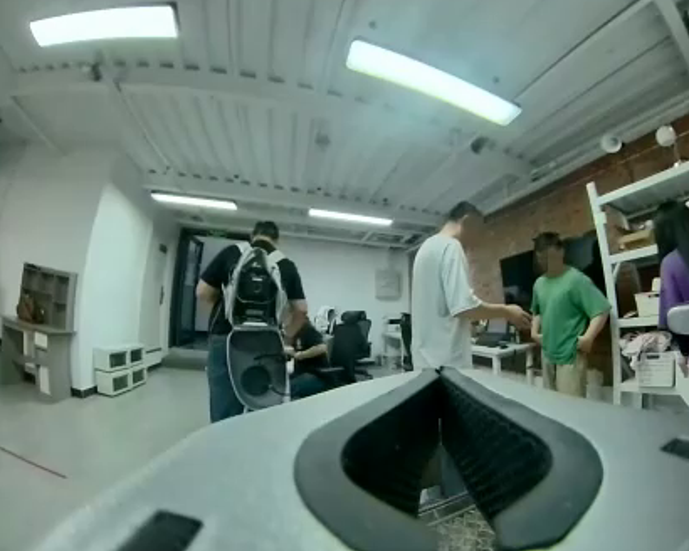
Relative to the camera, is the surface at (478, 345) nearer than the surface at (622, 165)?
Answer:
no
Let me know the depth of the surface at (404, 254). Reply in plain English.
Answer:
The distance from the camera to the surface at (404, 254) is 18.1 ft.
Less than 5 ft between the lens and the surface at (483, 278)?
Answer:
no
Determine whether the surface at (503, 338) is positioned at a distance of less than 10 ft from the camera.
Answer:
yes
